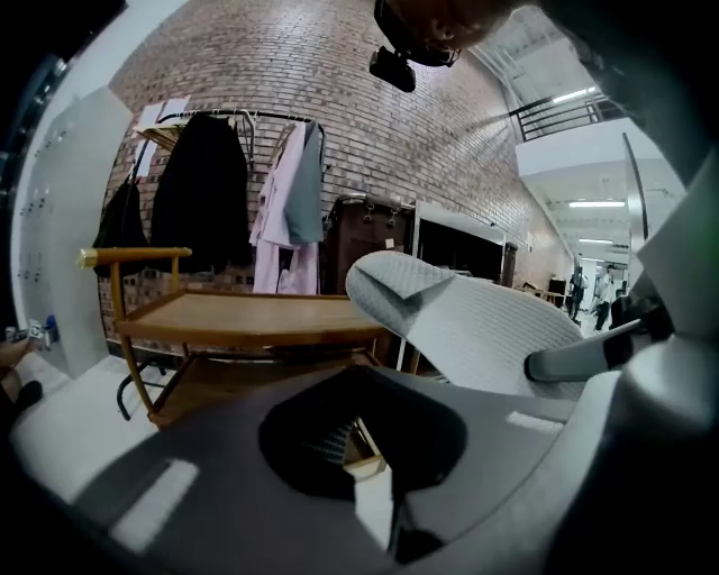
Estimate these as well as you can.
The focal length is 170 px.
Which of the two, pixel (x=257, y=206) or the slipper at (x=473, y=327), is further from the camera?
pixel (x=257, y=206)
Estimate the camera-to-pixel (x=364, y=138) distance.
961 millimetres
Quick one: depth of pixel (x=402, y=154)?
1079 millimetres
